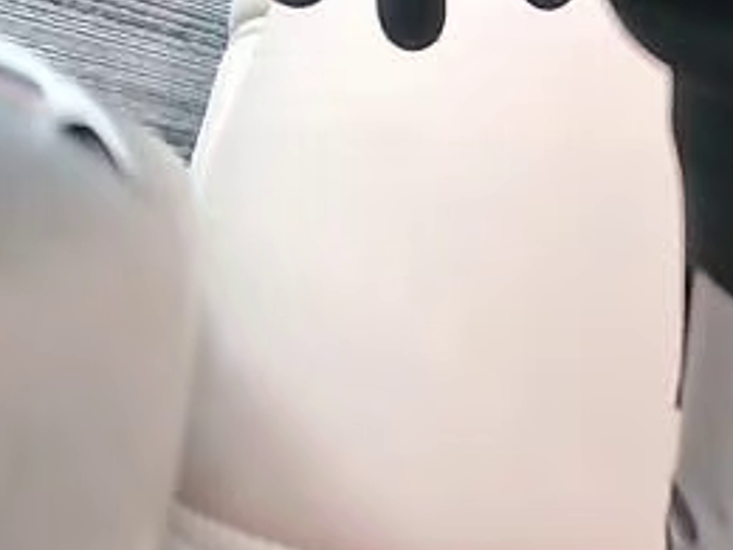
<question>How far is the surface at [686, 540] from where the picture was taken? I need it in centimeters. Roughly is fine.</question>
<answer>Approximately 8 centimeters.</answer>
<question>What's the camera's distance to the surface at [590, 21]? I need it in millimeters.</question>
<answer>Approximately 244 millimeters.</answer>
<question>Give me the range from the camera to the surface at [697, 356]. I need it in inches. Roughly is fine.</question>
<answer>Approximately 3 inches.</answer>
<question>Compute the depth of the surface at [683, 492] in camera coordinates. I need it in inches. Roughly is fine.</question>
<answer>Approximately 3 inches.</answer>
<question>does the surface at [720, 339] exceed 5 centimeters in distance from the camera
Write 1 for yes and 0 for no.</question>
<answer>1</answer>
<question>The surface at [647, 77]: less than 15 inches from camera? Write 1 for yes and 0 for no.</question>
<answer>1</answer>
